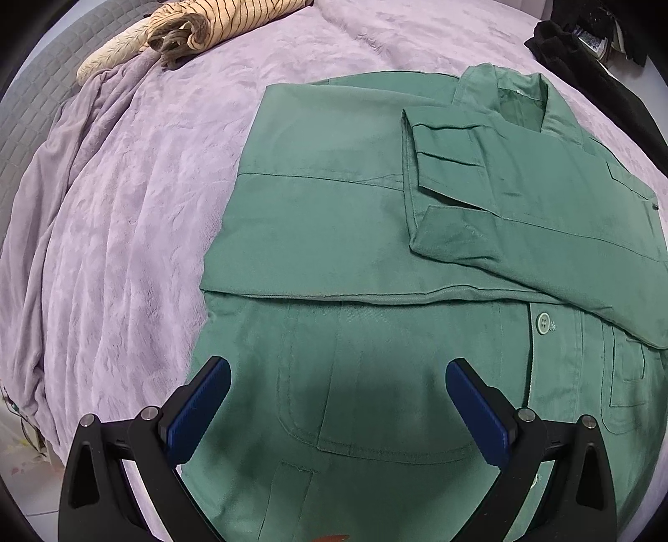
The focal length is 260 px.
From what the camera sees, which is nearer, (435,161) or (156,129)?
(435,161)

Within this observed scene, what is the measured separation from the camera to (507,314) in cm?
13.9

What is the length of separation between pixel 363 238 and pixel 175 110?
1.197ft

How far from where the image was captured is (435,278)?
0.150 m

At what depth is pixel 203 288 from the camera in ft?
0.530

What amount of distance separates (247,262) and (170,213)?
121 mm

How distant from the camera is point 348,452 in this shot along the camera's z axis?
12.4 cm

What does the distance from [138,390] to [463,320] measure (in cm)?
24.8

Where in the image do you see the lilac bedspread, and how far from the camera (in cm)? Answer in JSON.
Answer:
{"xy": [125, 233], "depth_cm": 20.3}

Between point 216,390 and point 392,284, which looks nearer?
point 216,390

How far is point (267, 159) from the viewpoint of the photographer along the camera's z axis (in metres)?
0.183

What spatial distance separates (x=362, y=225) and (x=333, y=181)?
0.136 feet

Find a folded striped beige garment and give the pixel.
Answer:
[200, 25]

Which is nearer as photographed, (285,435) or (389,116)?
(285,435)

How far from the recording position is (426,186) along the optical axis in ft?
0.530

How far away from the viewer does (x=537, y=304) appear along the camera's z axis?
13.7 cm

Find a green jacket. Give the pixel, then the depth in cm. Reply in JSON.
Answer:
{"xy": [342, 233], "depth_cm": 16.4}

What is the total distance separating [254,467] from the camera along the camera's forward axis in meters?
0.123

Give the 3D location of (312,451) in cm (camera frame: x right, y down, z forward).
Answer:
(-1.3, 9.8, 12.6)

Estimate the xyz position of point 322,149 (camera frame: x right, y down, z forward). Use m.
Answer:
(-0.011, -0.104, 0.181)
